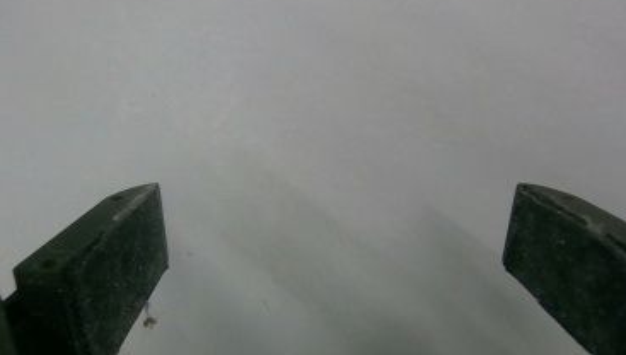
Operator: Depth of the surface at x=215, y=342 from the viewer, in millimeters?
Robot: 114
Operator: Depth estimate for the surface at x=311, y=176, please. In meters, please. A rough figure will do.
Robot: 0.13
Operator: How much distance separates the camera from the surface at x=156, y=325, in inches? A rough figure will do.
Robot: 5
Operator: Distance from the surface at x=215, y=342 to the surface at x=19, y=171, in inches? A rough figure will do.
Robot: 4
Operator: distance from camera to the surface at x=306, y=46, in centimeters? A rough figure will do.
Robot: 14
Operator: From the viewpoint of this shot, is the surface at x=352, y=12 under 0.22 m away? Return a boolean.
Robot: true
